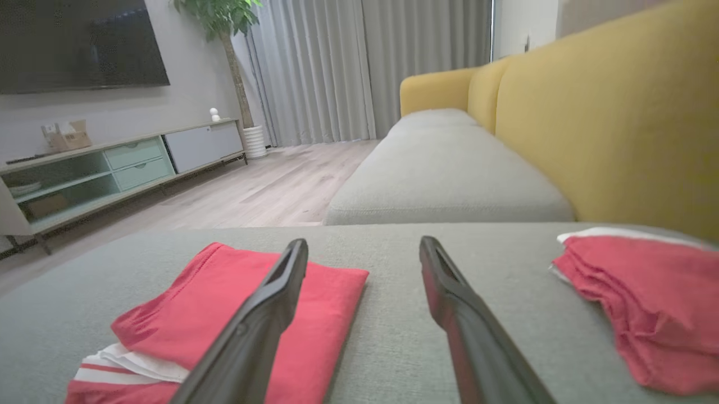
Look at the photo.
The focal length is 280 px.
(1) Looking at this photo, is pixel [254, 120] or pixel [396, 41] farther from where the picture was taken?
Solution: Pixel [254, 120].
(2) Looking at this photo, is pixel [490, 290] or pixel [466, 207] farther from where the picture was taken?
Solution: Pixel [466, 207].
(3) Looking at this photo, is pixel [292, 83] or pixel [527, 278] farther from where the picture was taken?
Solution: Pixel [292, 83].
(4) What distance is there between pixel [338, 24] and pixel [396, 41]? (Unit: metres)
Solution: 0.72 meters.
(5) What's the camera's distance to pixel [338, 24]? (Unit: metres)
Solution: 3.23 meters.
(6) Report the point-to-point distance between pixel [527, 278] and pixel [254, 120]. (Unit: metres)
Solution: 4.01 meters.
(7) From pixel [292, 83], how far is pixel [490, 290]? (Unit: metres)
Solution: 4.01 meters.
